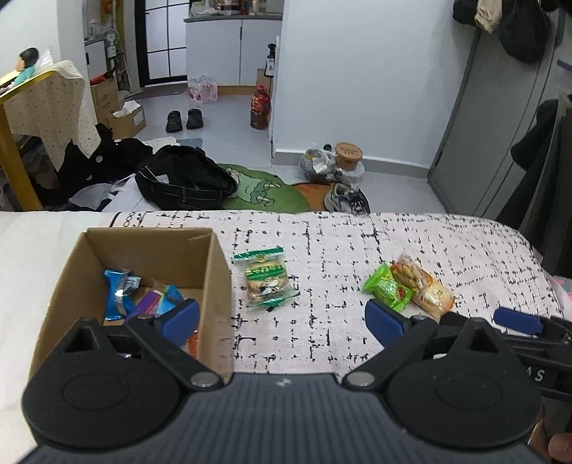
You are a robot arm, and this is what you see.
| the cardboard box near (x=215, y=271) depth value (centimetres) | 21.8 |
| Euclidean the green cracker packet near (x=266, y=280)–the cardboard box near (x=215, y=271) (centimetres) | 9.3 |
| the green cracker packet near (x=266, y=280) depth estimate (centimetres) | 29.9 |
